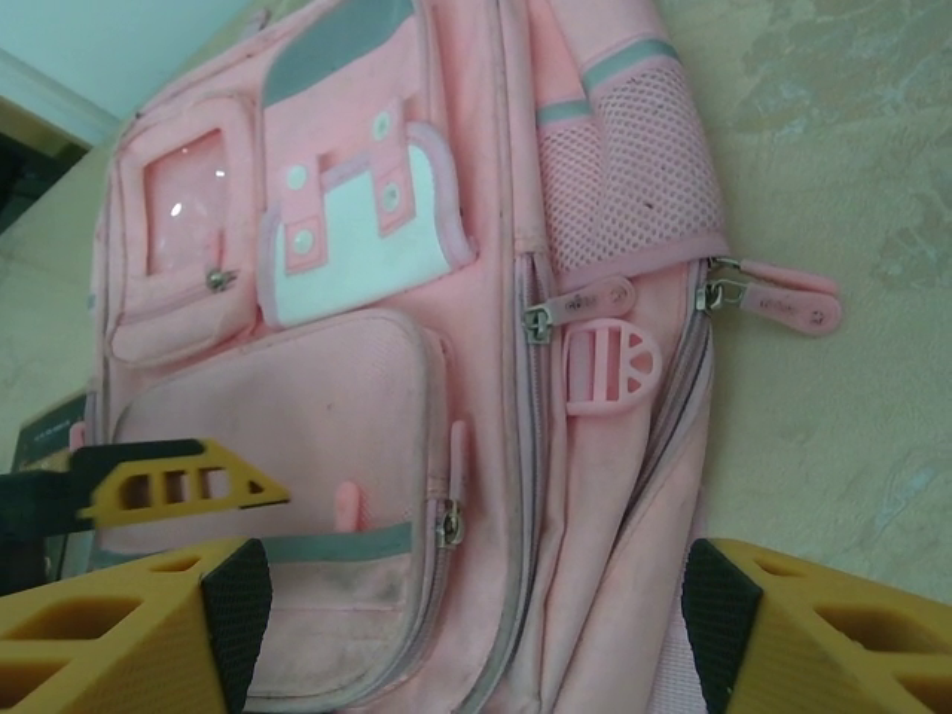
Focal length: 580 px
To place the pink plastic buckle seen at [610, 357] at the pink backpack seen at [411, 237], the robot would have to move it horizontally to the left in the image.
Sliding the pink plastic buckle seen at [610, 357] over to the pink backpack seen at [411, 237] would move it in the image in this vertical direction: up.
